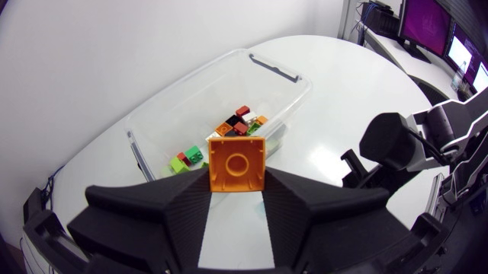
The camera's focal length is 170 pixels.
The span of the orange brick at <236, 152> from edge to edge is 32 millimetres.
From the look of it, the container at <242, 79> is 386 millimetres from the camera.
The camera is separated from the green brick at <178, 167> by 310 millimetres.
